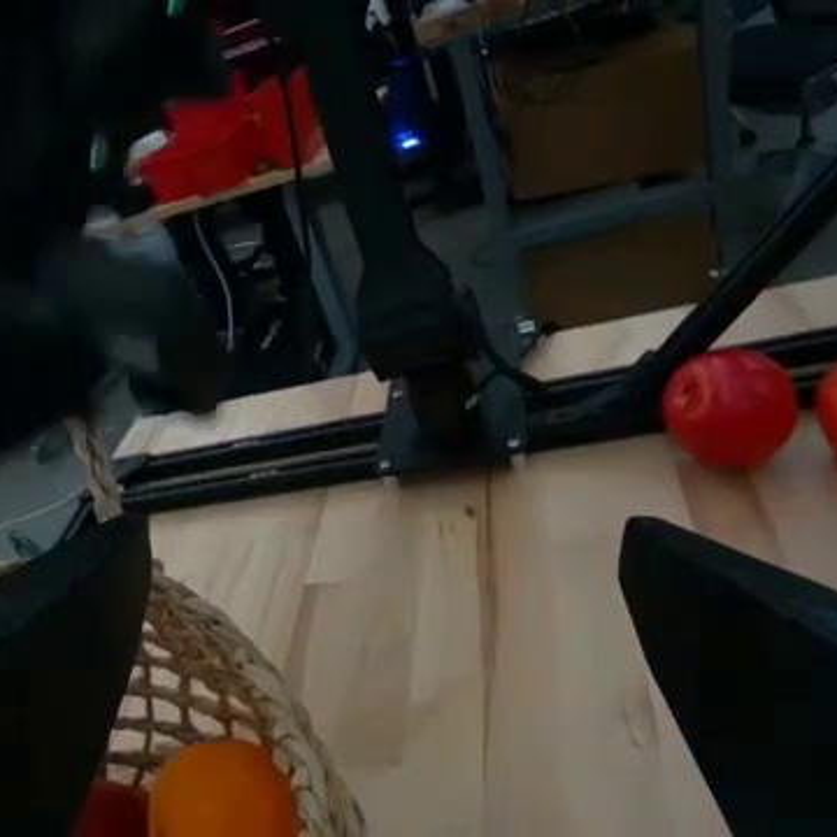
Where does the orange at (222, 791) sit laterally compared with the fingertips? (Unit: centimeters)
5.7 centimeters to the left.
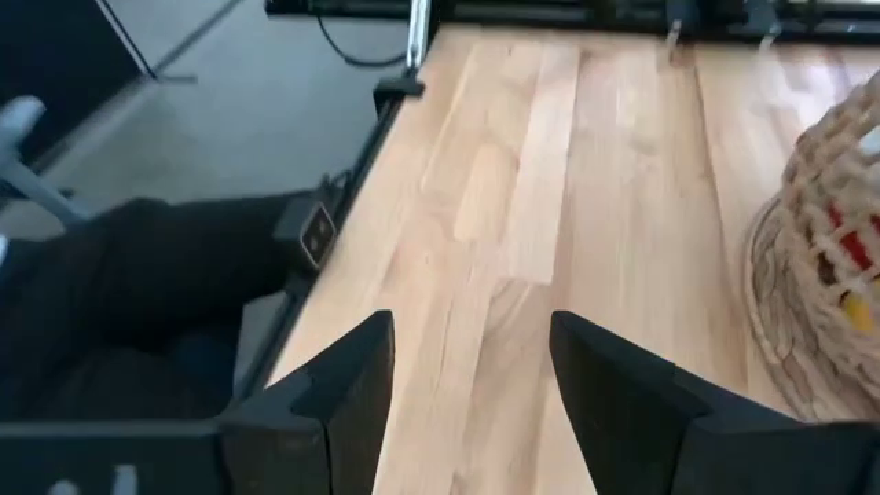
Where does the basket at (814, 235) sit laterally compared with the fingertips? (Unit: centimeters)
21.1 centimeters to the right.
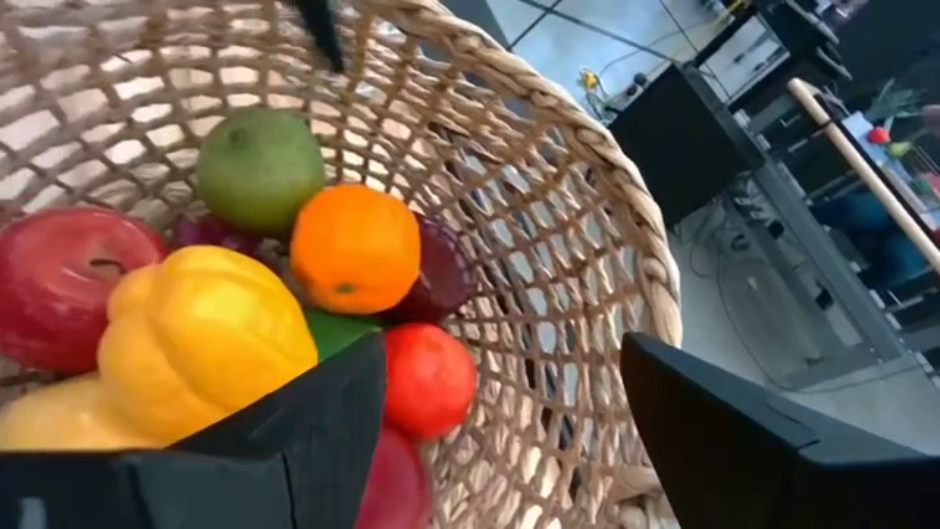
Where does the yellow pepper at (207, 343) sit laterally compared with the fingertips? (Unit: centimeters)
11.0 centimeters to the left.
